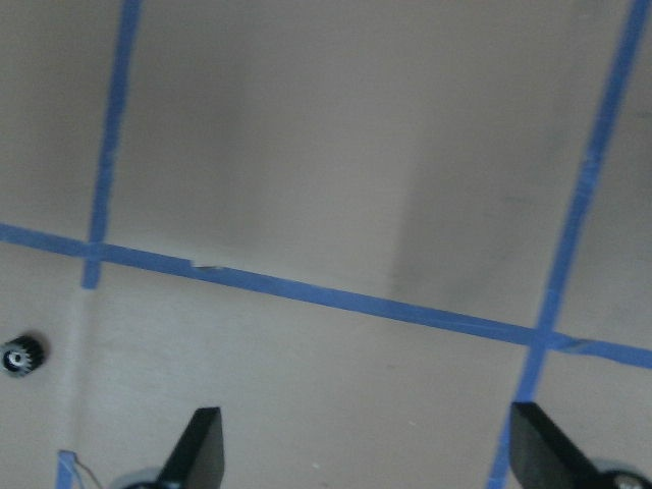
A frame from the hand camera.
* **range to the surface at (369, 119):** 23.9 cm
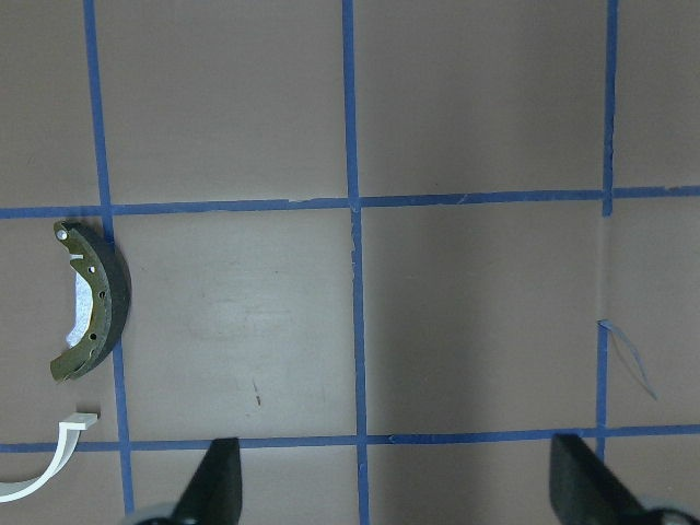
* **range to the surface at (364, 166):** 48.4 cm
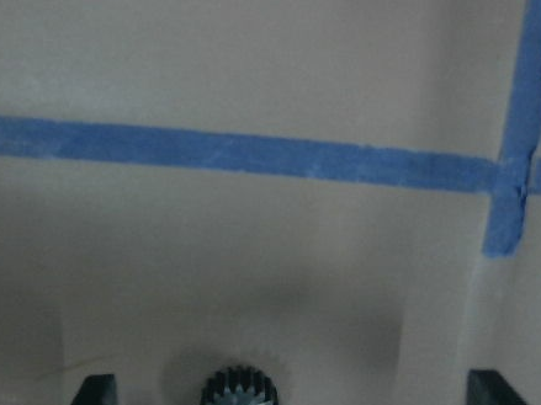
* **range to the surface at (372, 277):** 15.7 cm
